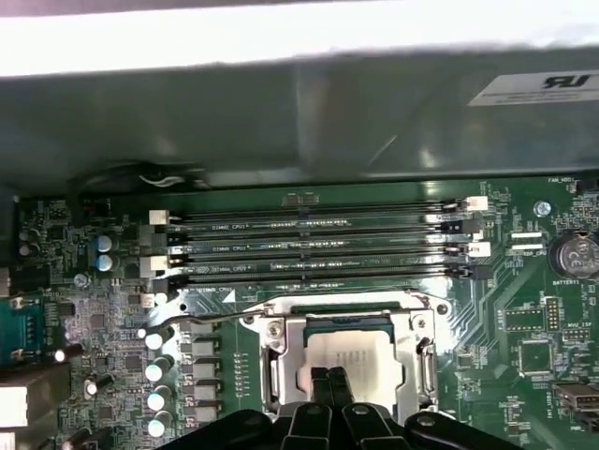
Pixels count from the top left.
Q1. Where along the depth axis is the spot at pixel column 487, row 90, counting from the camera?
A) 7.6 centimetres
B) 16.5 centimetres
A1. A

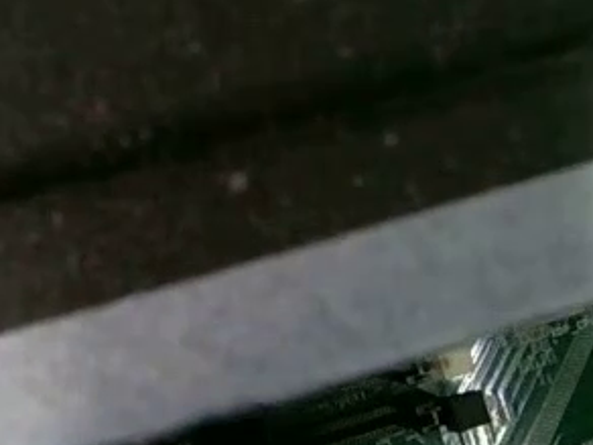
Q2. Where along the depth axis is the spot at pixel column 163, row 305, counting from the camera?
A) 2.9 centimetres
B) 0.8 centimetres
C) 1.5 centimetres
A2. A

